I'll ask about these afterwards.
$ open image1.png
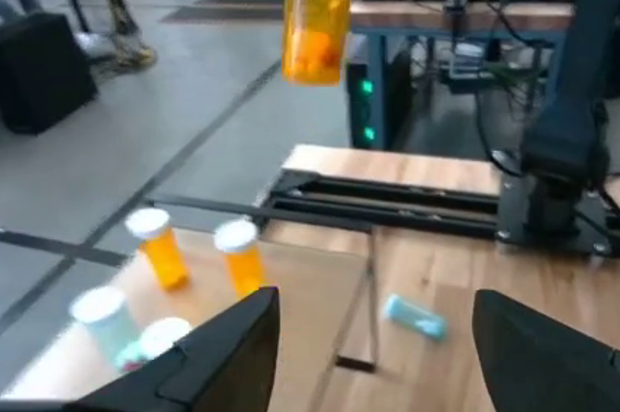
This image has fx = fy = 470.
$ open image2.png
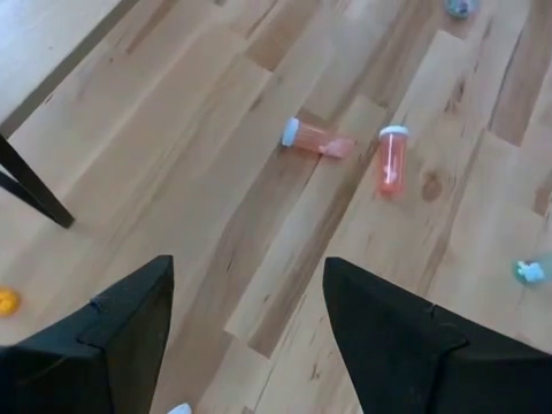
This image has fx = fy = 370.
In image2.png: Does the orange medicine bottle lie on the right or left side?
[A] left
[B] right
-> [B] right
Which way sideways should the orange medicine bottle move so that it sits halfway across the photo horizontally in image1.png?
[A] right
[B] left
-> [A] right
